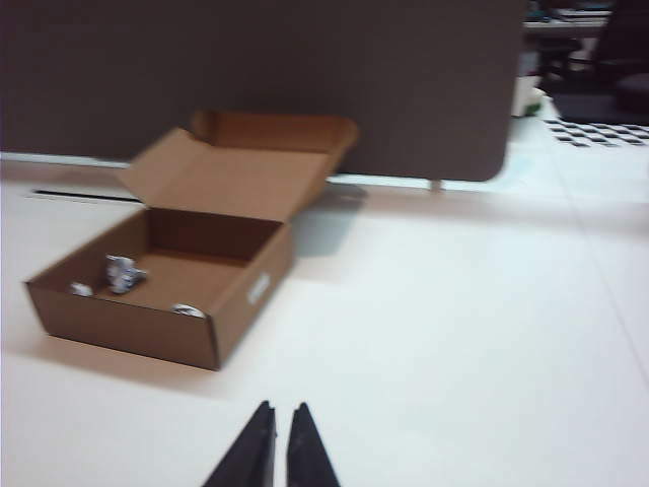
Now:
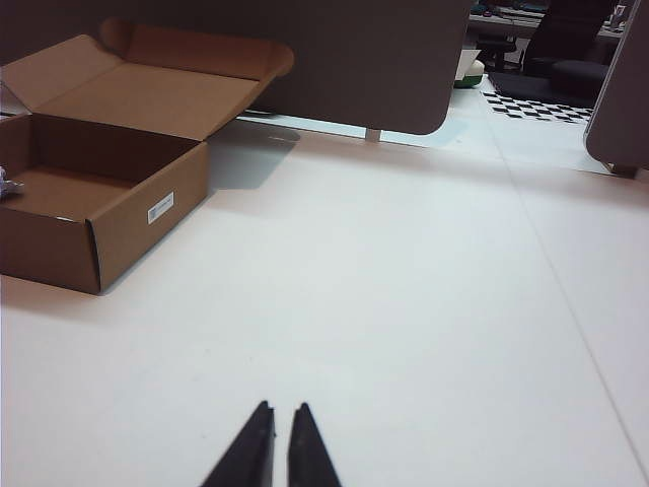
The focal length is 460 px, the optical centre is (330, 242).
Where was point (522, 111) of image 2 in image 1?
[588, 137]
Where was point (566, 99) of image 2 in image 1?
[634, 118]
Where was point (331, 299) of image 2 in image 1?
[408, 366]
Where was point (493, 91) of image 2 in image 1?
[556, 117]
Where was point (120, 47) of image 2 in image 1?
[209, 134]
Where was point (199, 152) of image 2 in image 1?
[284, 233]
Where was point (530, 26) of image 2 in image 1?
[596, 26]
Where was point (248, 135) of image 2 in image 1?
[321, 197]
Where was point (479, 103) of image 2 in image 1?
[541, 134]
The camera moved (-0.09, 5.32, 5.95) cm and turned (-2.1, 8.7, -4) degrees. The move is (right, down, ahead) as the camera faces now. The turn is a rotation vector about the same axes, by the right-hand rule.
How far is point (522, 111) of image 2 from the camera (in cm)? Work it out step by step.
Match in image 1: (588, 137)
Lens distortion: small
With the camera's turn undone = (588, 137) rotated by (2.1, -8.7, 4) degrees = (511, 142)
Disparity in y = 142 - 111 = 31 px
Pixels from centre = 142 - 242 = -100 px
Depth = (focal length * move down - pixels from centre * move ahead) / disparity = (460 * 5.32 - (-100) * 5.95) / 31 = (2447.2 - (-595)) / 31 = 3042.2 / 31 = 98.1 cm
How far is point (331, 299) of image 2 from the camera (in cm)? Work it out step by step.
Match in image 1: (408, 366)
Lens distortion: small
With the camera's turn undone = (408, 366) rotated by (2.1, -8.7, 4) degrees = (329, 349)
Disparity in y = 349 - 299 = 50 px
Pixels from centre = 349 - 242 = 107 px
Depth = (focal length * move down - pixels from centre * move ahead) / disparity = (460 * 5.32 - 107 * 5.95) / 50 = (2447.2 - 636.65) / 50 = 1810.55 / 50 = 36.2 cm
